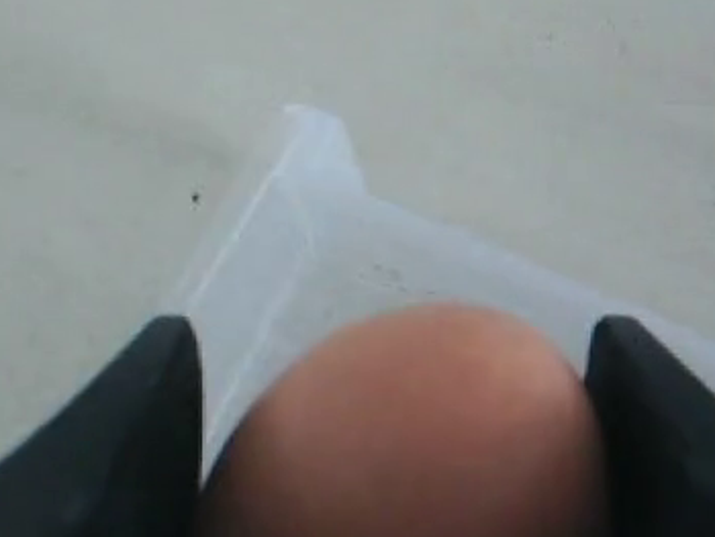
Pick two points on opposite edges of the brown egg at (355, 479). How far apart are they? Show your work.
Real size ~ 4.0 cm
Opposite edges: (209, 479), (603, 479)
Apparent size = 603 - 209 = 394 px
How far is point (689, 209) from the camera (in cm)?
35.7
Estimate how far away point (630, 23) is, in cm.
39.7
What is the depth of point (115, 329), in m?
0.368
